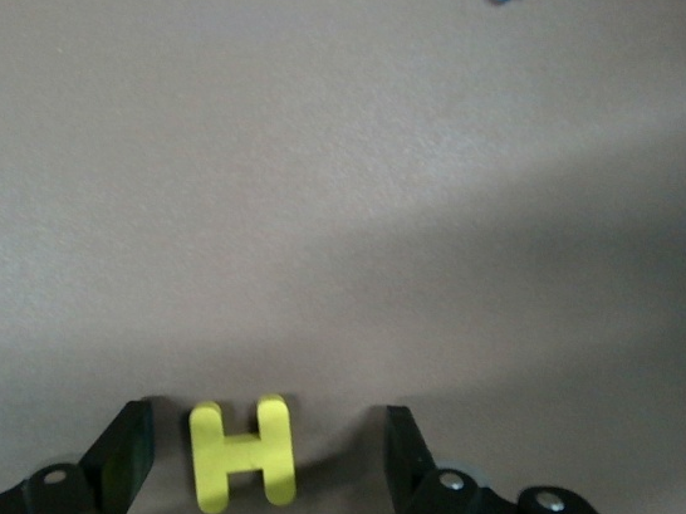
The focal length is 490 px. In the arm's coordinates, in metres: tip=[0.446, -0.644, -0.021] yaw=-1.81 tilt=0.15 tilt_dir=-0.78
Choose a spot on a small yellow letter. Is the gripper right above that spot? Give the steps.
Small yellow letter: pixel (223, 455)
Going straight down, the gripper lands at: (269, 437)
Gap right in the image ≈ -0.014 m
Gap up in the image ≈ 0.002 m
Image right, in the arm's axes = (cos(yaw), sin(yaw)) = (cos(-1.81), sin(-1.81)) = (-0.237, -0.972)
Image up, in the arm's axes = (-sin(yaw), cos(yaw)) = (0.972, -0.237)
Move = gap right * image right + gap up * image up = -0.014 * (-0.237, -0.972) + 0.002 * (0.972, -0.237) = (0.005, 0.013) m
Goal = tip + move = (0.446, -0.644) + (0.005, 0.013) = (0.451, -0.631) m
Distance to move = sqrt(0.005^2 + 0.013^2) = 0.014 m
Lined up (within 0.02 m)? 0.014 < 0.02, so yes
